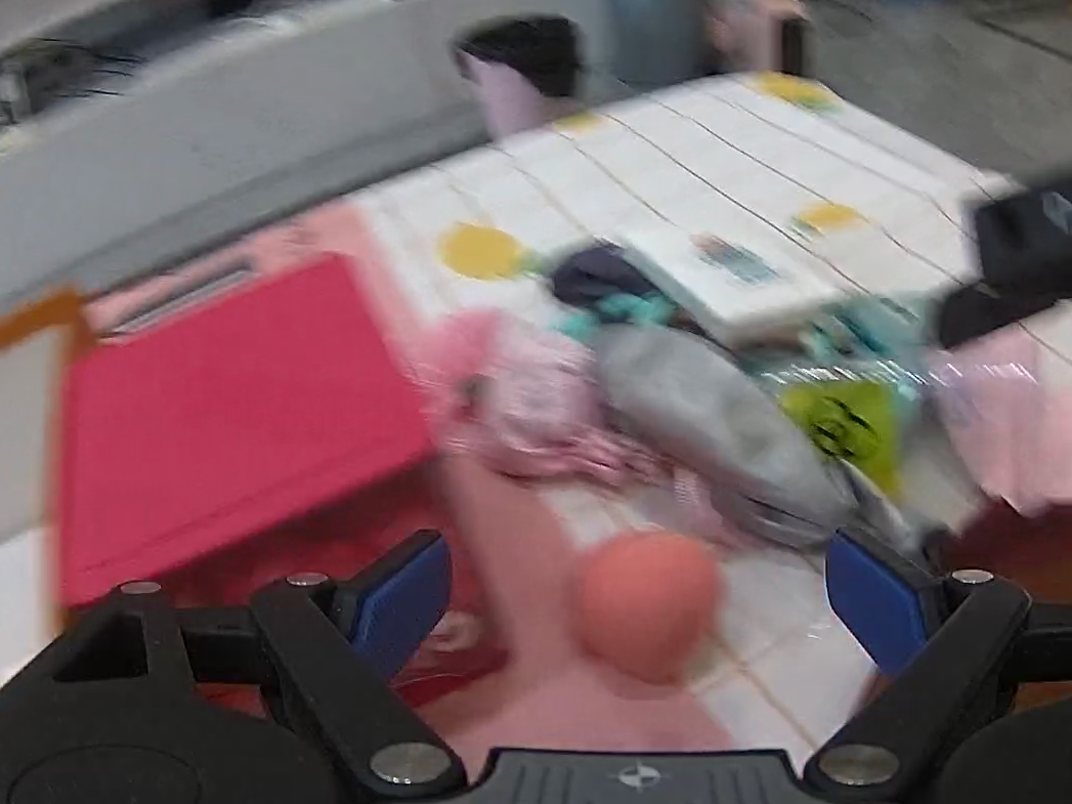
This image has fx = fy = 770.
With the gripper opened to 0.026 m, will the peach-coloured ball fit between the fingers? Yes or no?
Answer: No.
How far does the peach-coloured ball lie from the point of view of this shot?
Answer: 0.235 m.
